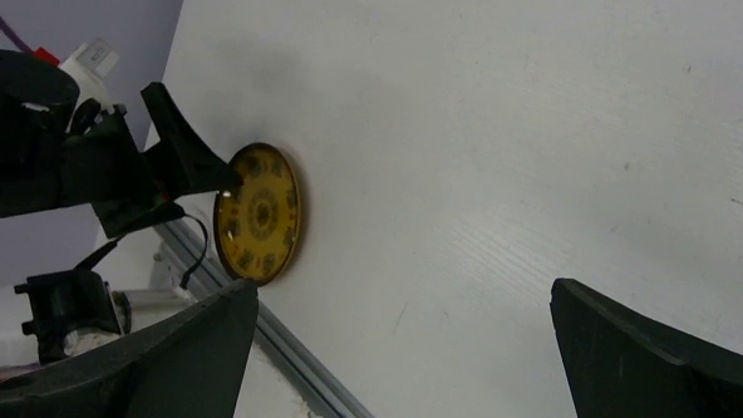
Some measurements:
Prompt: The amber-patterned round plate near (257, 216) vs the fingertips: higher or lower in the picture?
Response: Higher.

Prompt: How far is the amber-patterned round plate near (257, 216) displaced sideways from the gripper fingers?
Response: 15.4 cm left.

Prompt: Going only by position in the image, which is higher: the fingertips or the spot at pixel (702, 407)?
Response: The fingertips.

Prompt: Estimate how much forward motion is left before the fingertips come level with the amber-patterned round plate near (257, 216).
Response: 26.6 cm.

